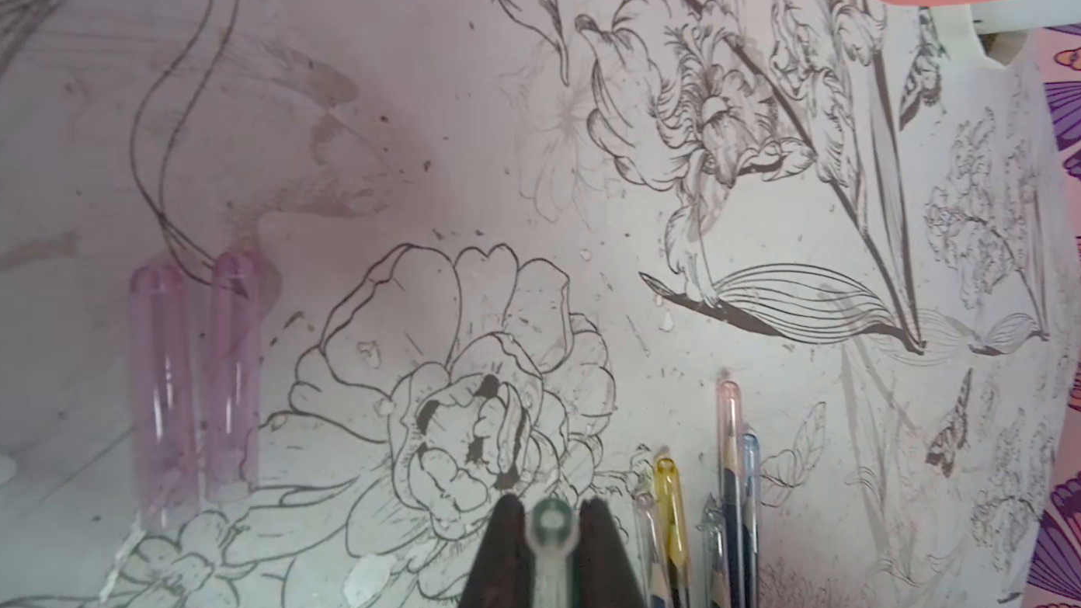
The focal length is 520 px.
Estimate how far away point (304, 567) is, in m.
0.125
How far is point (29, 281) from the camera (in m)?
0.094
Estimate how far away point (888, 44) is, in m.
0.281
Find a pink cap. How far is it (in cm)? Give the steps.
Pixel: (157, 286)
Opposite edges: (154, 262), (169, 530)
Span in pixels = √((169 - 154)² + (530 - 262)²) = 268 px
Real span ≈ 5.3 cm
Depth = focal length · real span / span in pixels = 520 · 5.3 / 268 = 10.3 cm
